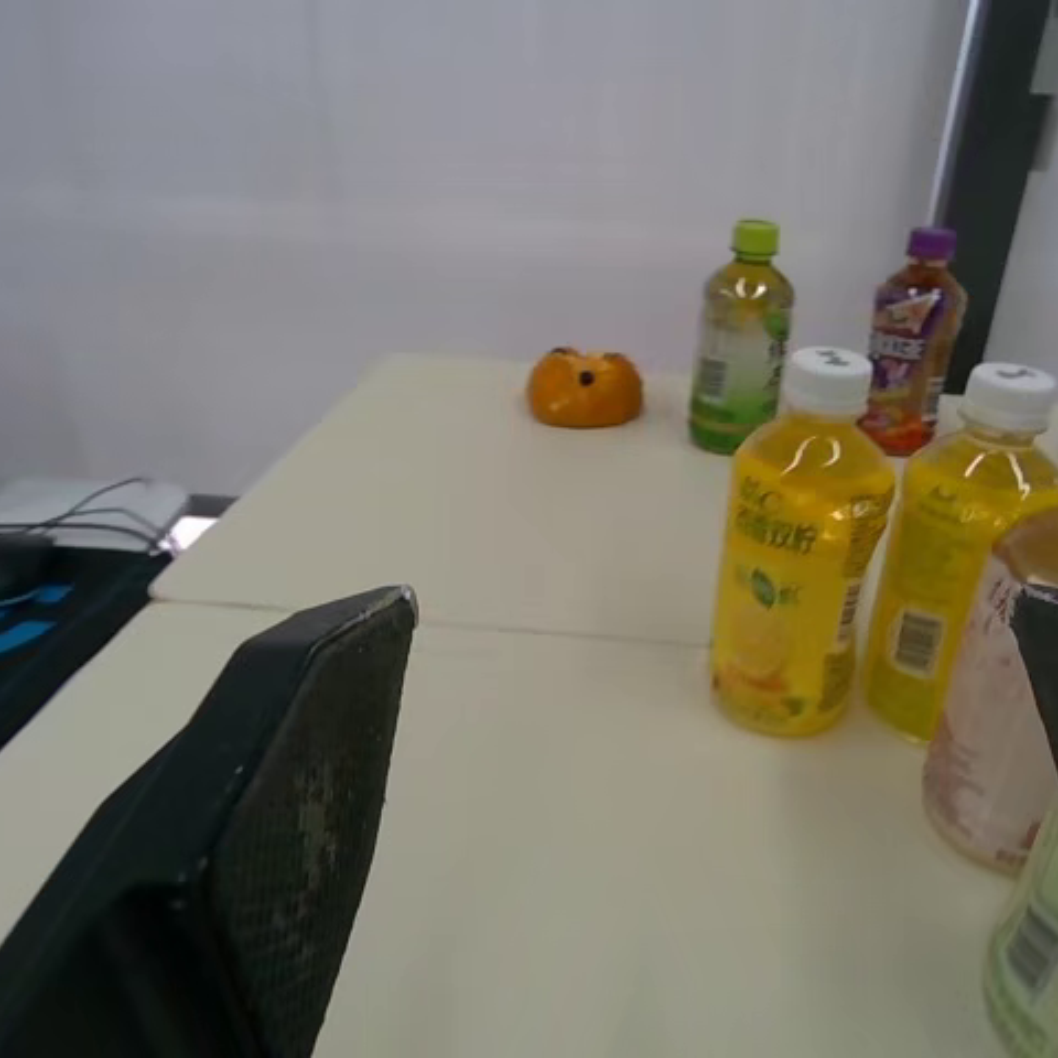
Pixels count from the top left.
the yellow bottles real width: 0.056 metres
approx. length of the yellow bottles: 0.155 metres
